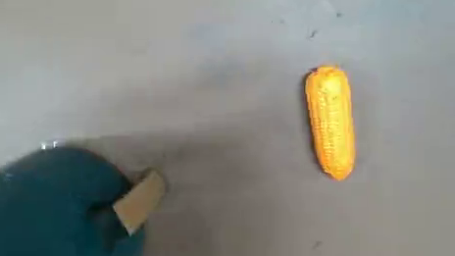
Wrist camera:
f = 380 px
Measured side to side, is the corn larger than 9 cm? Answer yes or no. No
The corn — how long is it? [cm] About 13.1 cm
